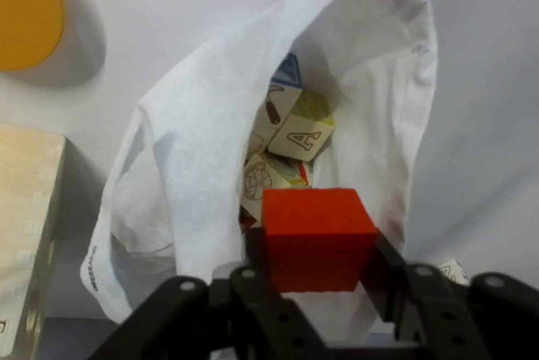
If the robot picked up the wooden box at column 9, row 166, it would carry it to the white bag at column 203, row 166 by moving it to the right in the frame.
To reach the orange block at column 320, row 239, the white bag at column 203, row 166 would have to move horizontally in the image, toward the right.
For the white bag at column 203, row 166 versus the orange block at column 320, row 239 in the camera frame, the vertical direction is up.
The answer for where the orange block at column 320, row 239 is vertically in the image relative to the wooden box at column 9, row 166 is down.
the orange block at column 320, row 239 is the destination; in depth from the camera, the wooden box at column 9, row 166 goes closer
